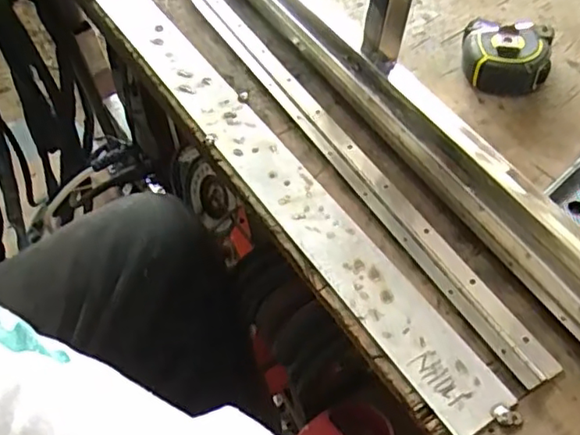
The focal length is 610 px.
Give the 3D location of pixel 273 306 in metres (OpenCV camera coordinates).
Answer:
(-0.015, 0.083, 0.576)

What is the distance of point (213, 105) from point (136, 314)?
0.190 m

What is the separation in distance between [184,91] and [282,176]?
0.459ft

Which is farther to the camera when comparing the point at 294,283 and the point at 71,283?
the point at 294,283

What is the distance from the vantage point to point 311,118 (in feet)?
1.722

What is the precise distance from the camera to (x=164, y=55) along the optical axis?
23.04 inches

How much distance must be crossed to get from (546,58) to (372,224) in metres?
0.218

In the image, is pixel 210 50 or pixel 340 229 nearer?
pixel 340 229

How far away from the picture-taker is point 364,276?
1.398 feet

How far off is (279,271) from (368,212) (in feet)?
0.481

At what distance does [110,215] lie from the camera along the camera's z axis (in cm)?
48.3

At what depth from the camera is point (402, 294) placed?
41.8cm

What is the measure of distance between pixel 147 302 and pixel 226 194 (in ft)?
0.767

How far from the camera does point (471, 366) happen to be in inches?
15.08

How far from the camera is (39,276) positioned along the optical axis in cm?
45.0

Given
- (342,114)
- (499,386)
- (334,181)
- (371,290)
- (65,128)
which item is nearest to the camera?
(499,386)

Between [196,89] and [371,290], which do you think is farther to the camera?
[196,89]

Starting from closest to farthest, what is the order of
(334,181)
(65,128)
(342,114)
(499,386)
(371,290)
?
(499,386) < (371,290) < (334,181) < (342,114) < (65,128)

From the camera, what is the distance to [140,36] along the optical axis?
0.623 m

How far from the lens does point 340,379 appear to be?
0.546 m

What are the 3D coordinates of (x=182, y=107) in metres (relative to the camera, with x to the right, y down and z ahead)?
(-0.096, -0.098, 0.544)

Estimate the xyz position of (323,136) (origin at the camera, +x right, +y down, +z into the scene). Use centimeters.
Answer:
(2.8, -6.8, 51.1)

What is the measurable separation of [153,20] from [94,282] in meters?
0.299
